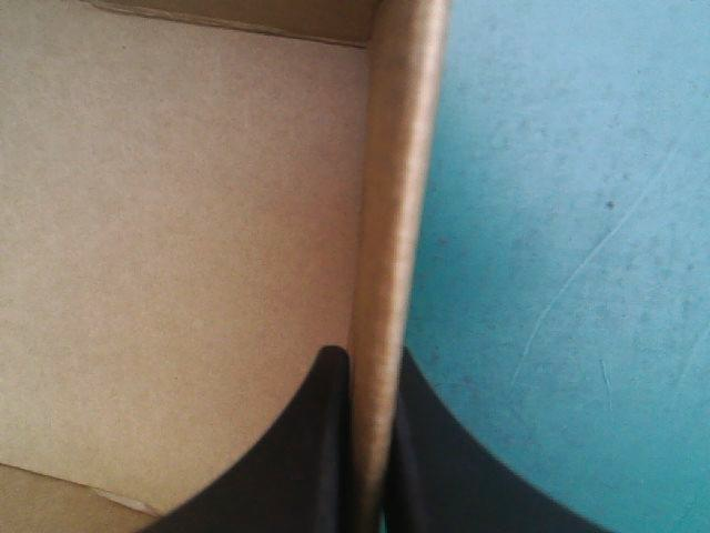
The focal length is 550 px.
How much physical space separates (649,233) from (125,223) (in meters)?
0.17

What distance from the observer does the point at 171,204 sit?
0.18m

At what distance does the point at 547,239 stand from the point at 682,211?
4.0 centimetres

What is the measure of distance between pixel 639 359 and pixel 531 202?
6.1cm

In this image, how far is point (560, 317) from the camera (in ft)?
0.59

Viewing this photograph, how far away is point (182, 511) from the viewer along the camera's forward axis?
6.3 cm

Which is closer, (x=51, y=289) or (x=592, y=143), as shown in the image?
(x=592, y=143)

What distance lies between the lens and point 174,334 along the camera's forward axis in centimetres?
18.9

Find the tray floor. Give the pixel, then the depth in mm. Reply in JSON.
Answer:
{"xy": [178, 243], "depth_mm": 183}

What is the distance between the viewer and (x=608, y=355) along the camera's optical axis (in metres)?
0.18

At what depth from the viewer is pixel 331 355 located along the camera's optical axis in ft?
0.37

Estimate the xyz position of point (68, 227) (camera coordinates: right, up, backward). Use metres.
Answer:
(-0.097, 0.005, -0.187)

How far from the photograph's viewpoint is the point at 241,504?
0.212ft

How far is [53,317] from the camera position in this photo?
19.4 cm

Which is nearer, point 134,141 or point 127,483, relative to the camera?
point 134,141

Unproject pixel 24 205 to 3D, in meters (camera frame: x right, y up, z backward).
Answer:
(-0.112, 0.012, -0.188)

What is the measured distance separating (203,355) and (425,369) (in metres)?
0.08
